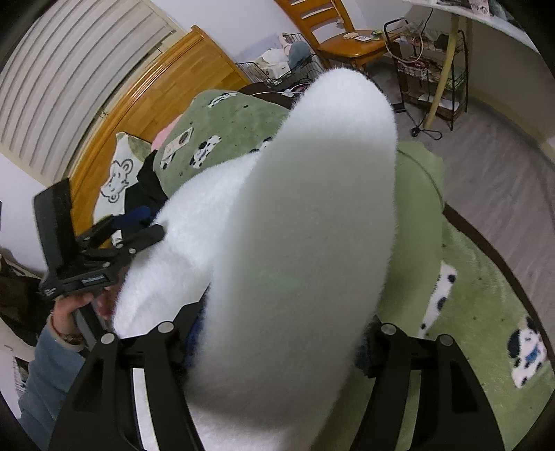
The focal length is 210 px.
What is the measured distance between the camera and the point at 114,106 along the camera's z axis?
0.703 m

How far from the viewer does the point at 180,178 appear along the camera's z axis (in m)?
0.545

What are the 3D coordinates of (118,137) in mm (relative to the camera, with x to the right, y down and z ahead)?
(-799, -480, 791)

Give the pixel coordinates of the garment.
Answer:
(305, 222)

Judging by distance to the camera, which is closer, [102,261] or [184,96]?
[102,261]

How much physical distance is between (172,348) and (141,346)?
1.4cm

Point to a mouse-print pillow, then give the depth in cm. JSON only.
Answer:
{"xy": [118, 180], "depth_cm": 85.6}

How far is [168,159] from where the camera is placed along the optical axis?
624 mm

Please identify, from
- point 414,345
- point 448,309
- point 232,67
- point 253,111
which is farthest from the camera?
point 232,67

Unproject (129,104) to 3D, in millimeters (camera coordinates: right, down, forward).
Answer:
(-721, -626, 734)

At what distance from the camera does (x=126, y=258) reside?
0.146m

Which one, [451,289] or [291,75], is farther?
[291,75]

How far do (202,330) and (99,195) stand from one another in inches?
50.01

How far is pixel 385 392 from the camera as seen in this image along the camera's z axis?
0.043 metres

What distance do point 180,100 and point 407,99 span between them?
120.3cm

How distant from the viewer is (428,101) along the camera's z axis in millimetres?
745

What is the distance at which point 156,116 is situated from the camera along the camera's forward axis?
2.729ft

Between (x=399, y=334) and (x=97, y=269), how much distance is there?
0.203m

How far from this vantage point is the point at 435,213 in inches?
6.66
